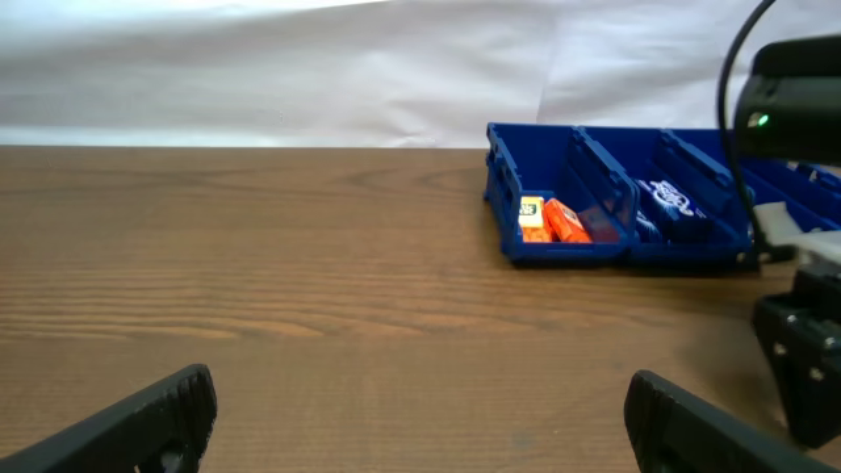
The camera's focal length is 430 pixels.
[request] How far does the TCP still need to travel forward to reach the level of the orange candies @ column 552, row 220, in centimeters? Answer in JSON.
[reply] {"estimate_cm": 30.4}
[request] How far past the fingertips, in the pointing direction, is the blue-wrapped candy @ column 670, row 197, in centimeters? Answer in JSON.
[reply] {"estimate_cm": 32.4}
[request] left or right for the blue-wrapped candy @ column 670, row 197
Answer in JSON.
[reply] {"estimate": "right"}
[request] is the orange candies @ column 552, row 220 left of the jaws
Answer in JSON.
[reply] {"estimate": false}
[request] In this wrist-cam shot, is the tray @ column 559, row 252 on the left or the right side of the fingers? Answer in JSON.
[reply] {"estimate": "right"}
